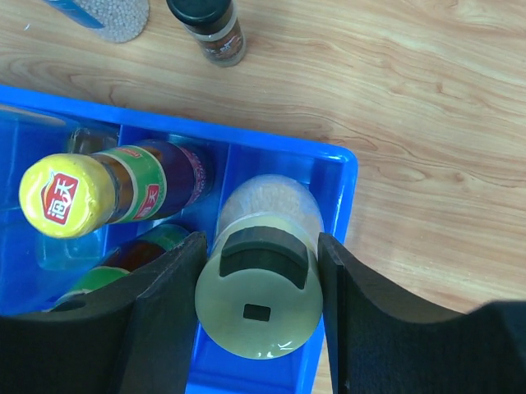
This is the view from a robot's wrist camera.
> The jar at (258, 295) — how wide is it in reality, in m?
0.039 meters
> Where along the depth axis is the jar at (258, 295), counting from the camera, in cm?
11.4 centimeters
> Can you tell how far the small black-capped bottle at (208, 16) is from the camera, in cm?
21.3 centimeters
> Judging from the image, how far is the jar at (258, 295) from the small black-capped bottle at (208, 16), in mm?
176 millimeters
